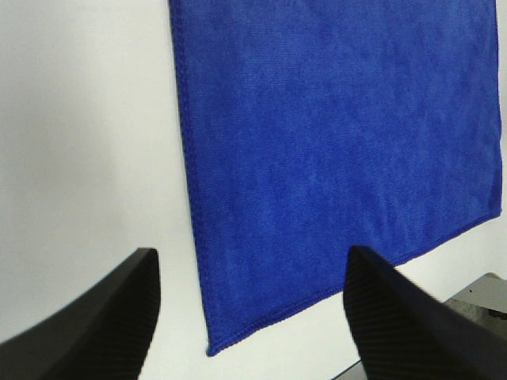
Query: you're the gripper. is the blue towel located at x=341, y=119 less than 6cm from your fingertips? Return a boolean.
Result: False
